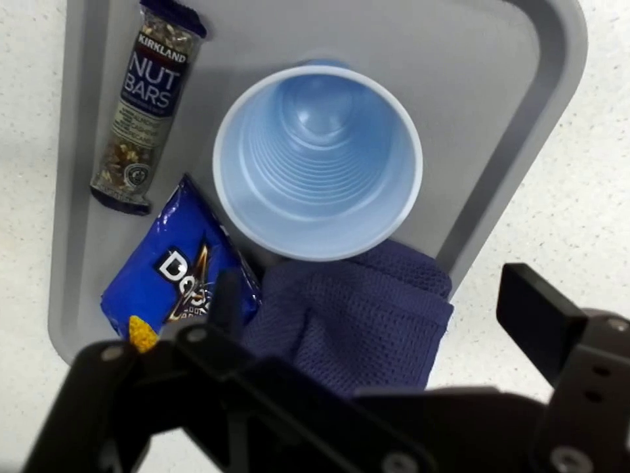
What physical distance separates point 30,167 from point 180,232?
13.1 cm

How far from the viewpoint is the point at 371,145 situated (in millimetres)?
289

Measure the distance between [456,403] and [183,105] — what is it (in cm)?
28.2

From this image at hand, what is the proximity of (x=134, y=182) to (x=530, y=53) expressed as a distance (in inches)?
10.60

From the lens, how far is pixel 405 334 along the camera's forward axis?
0.996 feet

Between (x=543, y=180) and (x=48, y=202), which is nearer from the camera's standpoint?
(x=543, y=180)

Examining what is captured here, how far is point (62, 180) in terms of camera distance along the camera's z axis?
1.099 ft

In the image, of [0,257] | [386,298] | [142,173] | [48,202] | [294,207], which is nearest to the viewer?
[294,207]

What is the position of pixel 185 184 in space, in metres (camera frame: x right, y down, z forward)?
(-0.092, -0.037, 0.334)

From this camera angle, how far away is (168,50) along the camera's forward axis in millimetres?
285

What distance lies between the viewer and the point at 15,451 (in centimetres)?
52.1

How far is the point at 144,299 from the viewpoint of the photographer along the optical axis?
13.61 inches

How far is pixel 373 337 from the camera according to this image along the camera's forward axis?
0.997 feet

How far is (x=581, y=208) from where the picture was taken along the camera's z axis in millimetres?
349

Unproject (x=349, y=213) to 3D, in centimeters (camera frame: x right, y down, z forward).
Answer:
(1.8, -1.2, 25.7)

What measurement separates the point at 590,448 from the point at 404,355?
9.19 inches

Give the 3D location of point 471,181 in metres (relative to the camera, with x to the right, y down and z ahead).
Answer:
(0.108, -0.038, 0.340)

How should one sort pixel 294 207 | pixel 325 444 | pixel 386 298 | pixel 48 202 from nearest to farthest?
pixel 325 444 → pixel 294 207 → pixel 386 298 → pixel 48 202

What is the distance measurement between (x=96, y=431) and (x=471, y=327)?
0.366 meters

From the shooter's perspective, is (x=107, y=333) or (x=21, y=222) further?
(x=107, y=333)

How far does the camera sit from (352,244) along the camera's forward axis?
9.35 inches

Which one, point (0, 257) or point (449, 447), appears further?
point (0, 257)

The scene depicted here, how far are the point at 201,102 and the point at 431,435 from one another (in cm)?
28.2
